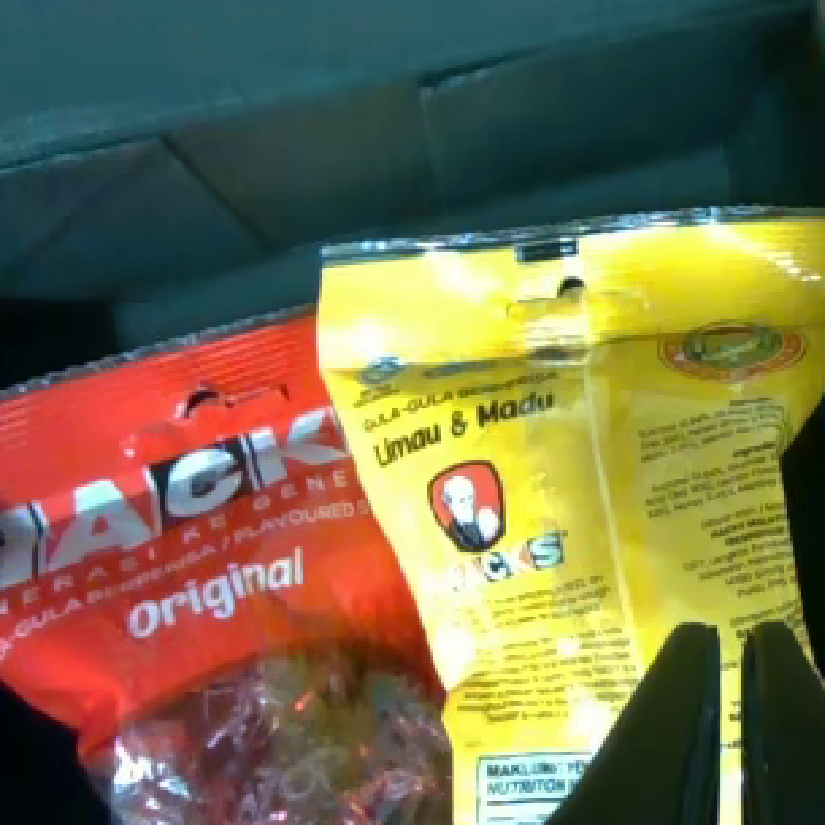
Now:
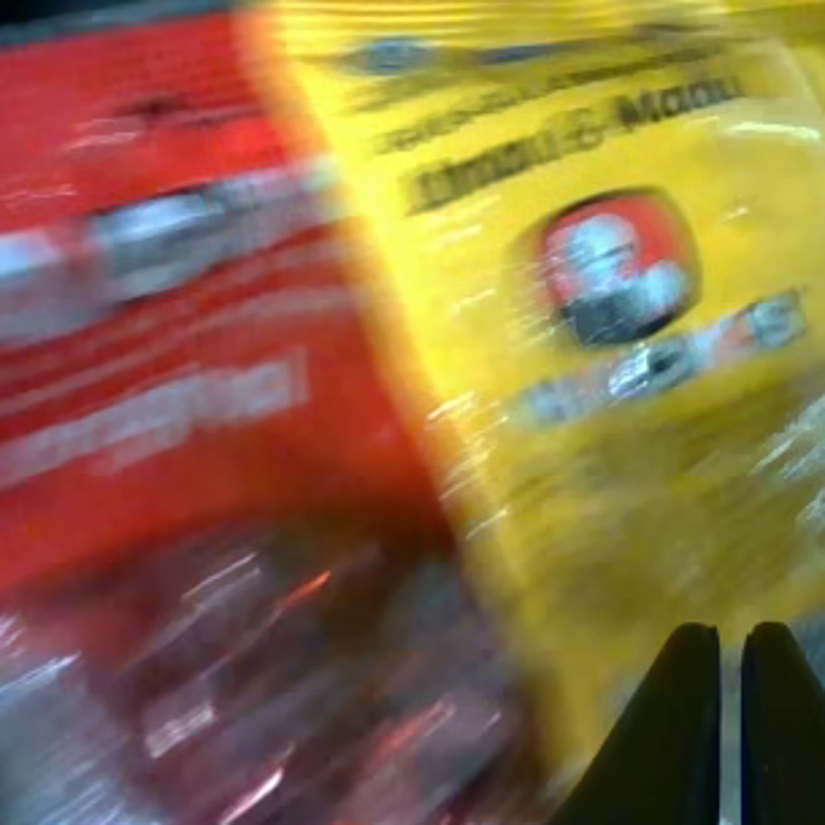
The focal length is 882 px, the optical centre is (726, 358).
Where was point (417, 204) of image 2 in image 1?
[379, 462]
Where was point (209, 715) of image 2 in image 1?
[250, 781]
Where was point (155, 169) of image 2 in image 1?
[195, 434]
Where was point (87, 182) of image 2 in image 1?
[153, 444]
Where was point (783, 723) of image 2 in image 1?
on the gripper
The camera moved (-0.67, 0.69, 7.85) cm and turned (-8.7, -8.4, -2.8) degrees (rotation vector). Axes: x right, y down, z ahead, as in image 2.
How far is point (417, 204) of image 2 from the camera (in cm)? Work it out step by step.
Same point in image 1: (379, 462)
Lens distortion: small
Corrected for the turn = (379, 462) rotated by (8.7, 8.4, 2.8) degrees = (521, 313)
Disparity in y = 313 - 204 = 109 px
Pixels from centre = 313 - 358 = -45 px
Depth = (focal length * move down - pixels from centre * move ahead) / disparity = (882 * 0.69 - (-45) * 7.85) / 109 = (608.58 - (-353.25)) / 109 = 961.83 / 109 = 8.8 cm
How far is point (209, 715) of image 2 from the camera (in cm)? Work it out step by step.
Same point in image 1: (250, 781)
Lens distortion: small
Corrected for the turn = (250, 781) rotated by (8.7, 8.4, 2.8) degrees = (412, 588)
Disparity in x = 412 - 209 = 203 px
Pixels from centre = 412 - 726 = -314 px
Depth = (focal length * move right - pixels from centre * move ahead) / disparity = (882 * (-0.67) - (-314) * 7.85) / 203 = (-590.94 - (-2464.9)) / 203 = 1873.96 / 203 = 9.2 cm
